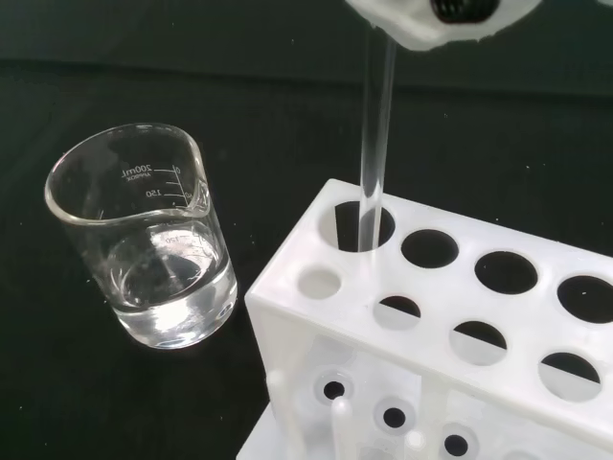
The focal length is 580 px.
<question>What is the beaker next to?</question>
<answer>The white rack</answer>
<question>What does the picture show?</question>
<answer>A glass beaker holding some clear liquid stands on a black surface beside a white plastic rack with round holes, with a clear glass rod or tube upright at the rack and part of a white gripper at the top.</answer>
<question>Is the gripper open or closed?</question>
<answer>Can't tell; its fingers aren't clearly visible</answer>
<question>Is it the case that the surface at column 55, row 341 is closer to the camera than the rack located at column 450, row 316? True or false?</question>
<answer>False.</answer>
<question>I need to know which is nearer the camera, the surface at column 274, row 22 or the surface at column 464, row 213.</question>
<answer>The surface at column 464, row 213.</answer>
